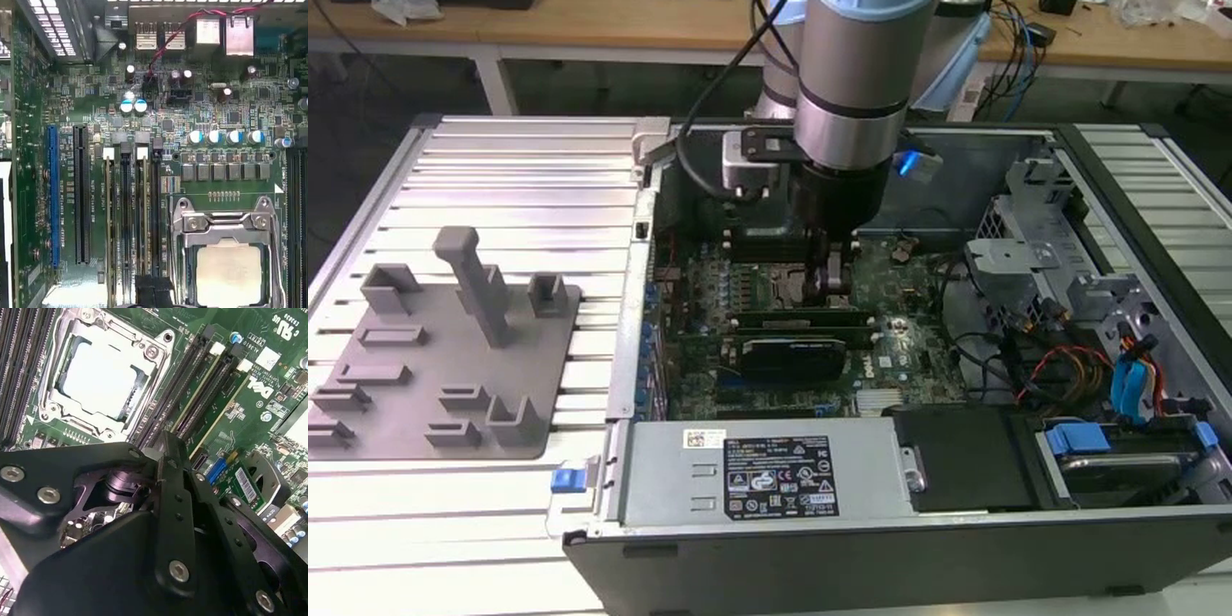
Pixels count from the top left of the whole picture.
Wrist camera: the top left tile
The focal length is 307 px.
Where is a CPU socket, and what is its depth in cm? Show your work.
Position in the image: (226, 270)
Edges: (171, 261), (280, 260)
Size in pixels = √((280 − 171)² + (261 − 260)²) = 109 px
True size ≈ 7.4 cm
Distance = focal length × true size / size in pixels = 307 × 7.4 / 109 = 20.8 cm
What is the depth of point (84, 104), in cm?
20.4
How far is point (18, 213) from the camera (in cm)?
13.5
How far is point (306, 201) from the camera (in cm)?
20.7
